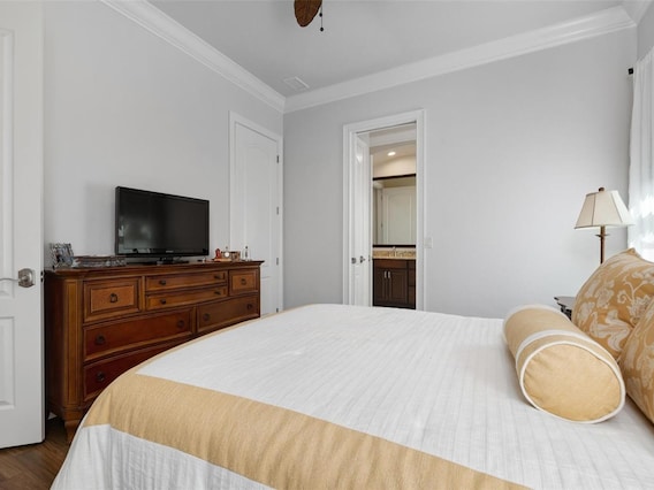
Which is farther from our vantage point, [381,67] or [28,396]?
[381,67]

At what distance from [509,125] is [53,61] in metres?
3.53

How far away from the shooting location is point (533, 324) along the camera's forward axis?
98 cm

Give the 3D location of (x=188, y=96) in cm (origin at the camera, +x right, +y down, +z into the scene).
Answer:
(-125, -134, 297)

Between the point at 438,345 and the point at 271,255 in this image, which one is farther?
the point at 271,255

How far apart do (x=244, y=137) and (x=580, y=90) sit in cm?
308

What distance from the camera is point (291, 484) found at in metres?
0.64

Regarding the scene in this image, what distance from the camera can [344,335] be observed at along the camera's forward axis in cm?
138

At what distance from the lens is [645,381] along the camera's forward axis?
74 cm

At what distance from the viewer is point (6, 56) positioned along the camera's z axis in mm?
1724

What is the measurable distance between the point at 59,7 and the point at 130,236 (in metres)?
1.50

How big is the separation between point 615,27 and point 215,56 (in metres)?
3.36

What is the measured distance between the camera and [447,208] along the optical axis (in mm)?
3329

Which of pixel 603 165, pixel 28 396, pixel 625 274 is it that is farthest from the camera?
pixel 603 165

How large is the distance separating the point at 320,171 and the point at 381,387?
11.0 feet

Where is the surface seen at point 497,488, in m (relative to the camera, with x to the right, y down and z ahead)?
(0.27, 0.39, 0.55)

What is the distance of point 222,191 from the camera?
10.8 feet

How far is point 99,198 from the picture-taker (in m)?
2.28

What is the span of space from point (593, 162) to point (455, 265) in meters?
1.35

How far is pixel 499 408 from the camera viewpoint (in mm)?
768

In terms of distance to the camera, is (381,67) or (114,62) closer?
(114,62)

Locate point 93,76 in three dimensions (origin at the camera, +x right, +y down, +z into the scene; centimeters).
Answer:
(-162, -117, 225)

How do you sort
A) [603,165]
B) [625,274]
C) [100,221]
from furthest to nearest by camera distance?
[603,165], [100,221], [625,274]
